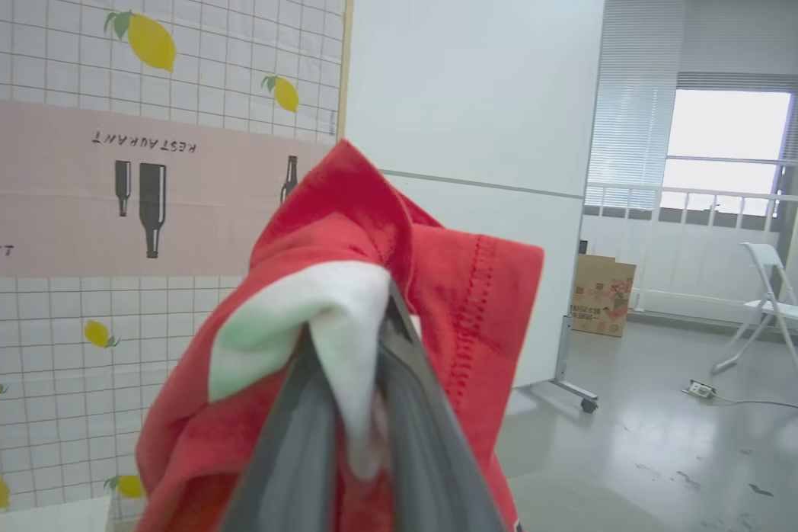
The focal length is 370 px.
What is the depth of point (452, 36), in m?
1.081
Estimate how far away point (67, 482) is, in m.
0.707
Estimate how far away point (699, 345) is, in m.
2.243
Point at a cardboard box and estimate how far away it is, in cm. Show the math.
Pixel: (602, 277)
Edges: (595, 332), (607, 257)
Size in pixels = √((607 - 595)² + (332 - 257)²) = 76 px
Actual size ≈ 49.0 cm
Distance = focal length · actual size / size in pixels = 370 · 49.0 / 76 = 238.6 cm
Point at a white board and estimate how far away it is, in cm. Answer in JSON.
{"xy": [474, 77], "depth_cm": 114.0}
